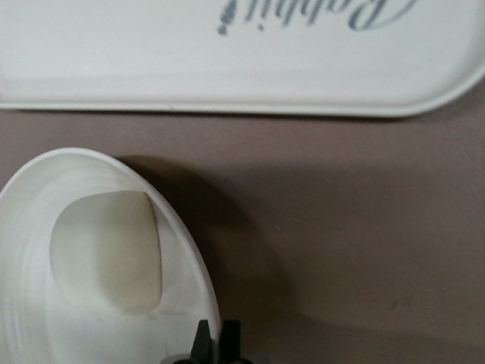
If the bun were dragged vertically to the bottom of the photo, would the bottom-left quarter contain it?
yes
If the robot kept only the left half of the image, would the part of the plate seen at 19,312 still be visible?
yes
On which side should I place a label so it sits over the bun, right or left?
left
